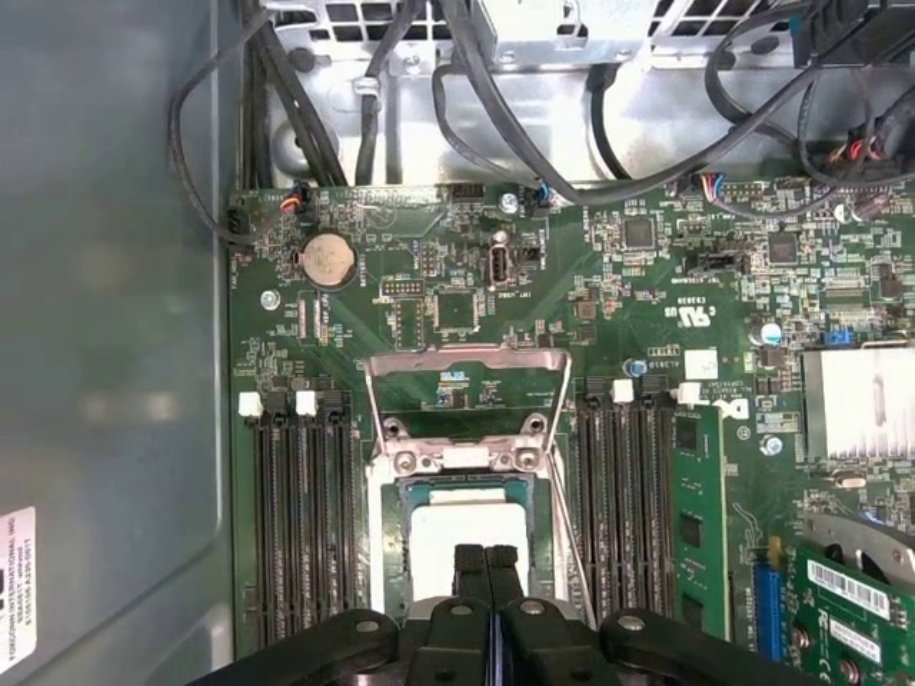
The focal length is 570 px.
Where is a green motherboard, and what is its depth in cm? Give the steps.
Position in the image: (652, 336)
Endpoints: (234, 419), (893, 423)
Size in pixels = √((893 − 234)² + (423 − 419)²) = 659 px
Actual size ≈ 25.2 cm
Distance = focal length × actual size ÷ size in pixels = 570 × 25.2 ÷ 659 = 21.8 cm
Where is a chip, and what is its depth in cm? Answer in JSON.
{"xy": [636, 229], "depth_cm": 22.5}
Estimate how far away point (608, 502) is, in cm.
21.8
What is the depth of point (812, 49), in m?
0.177
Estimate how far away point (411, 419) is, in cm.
22.0
